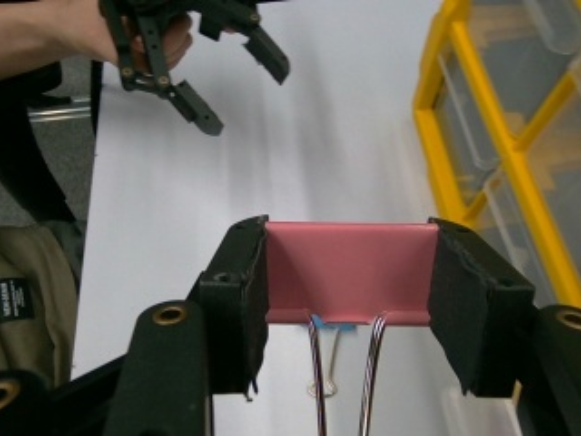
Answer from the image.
1. From where this photo was taken, how far away is the pink binder clip near (x=345, y=271) in cm? Number only.
9.1
2. What's the distance from my viewpoint to the surface at (x=28, y=217) in cm? Number only.
113.0
3. The surface at (x=46, y=113) further away than the surface at (x=20, y=166)?
yes
